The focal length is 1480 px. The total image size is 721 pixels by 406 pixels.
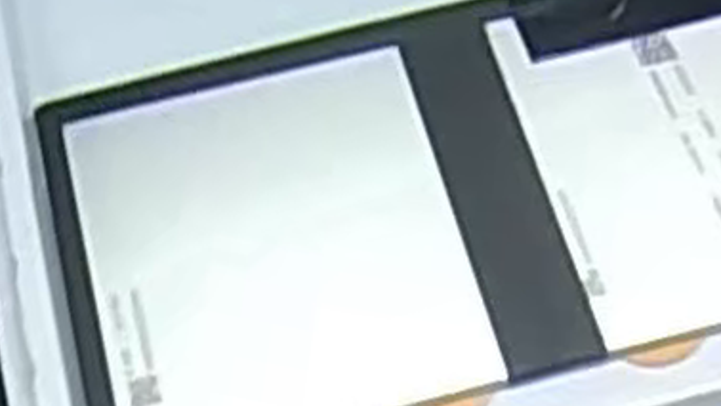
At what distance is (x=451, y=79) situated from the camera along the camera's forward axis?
0.319 m

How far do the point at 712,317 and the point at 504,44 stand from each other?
0.251 ft

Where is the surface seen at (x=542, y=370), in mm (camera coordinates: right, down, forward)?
(35, 32, 282)

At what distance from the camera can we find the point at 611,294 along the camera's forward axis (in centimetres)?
28.9

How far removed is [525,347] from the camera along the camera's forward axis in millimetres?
284

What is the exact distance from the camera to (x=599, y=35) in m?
0.325

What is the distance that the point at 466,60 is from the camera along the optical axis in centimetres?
32.1

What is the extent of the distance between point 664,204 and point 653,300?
0.074ft

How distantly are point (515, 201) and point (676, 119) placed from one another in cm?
4.1

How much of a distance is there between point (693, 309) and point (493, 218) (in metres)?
0.044

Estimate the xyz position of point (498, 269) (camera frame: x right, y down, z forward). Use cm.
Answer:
(2.7, 1.3, 29.3)

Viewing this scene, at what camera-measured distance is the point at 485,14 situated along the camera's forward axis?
33.0 centimetres

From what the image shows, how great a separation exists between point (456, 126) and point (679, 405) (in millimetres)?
74

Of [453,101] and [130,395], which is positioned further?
[453,101]

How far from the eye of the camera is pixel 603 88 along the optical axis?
31.7cm

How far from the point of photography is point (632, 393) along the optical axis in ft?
0.924

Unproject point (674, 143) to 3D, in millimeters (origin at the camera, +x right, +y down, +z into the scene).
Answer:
(66, -12, 309)

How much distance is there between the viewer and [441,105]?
12.38 inches

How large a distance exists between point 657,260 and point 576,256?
16 mm
